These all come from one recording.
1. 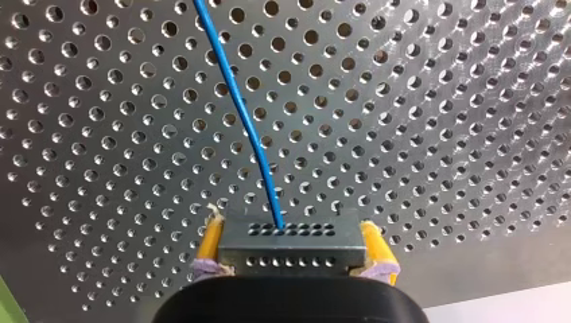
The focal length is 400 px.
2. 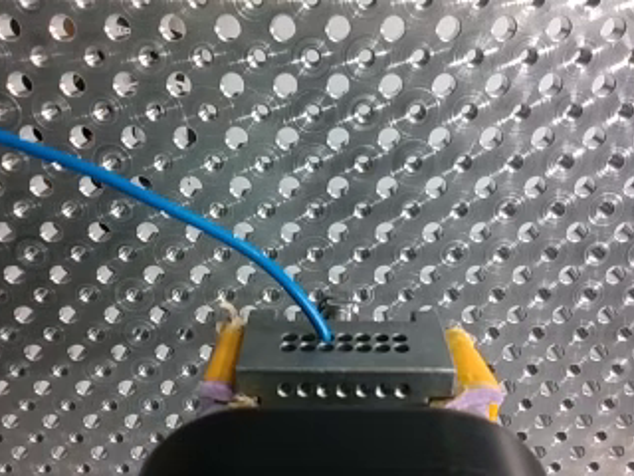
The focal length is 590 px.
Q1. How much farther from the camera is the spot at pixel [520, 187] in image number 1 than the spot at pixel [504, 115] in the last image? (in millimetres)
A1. 49

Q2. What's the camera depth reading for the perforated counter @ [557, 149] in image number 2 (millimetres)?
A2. 234

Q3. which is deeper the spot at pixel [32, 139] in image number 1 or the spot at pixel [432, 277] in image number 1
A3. spot at pixel [432, 277] in image number 1

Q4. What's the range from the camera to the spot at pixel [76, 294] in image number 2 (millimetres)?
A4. 257

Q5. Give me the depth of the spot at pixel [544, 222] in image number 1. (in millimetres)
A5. 292

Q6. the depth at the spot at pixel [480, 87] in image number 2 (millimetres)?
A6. 224

